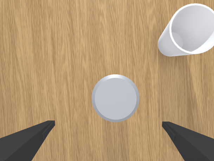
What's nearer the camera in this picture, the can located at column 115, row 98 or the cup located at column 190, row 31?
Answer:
the can
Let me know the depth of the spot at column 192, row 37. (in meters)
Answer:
about 0.232 m
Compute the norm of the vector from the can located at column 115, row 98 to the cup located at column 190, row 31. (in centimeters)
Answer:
about 21.4 cm
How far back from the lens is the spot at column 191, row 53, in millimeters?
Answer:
about 185 mm
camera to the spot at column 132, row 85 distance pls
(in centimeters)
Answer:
about 13.0 cm
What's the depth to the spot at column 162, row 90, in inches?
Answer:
about 10.2 in
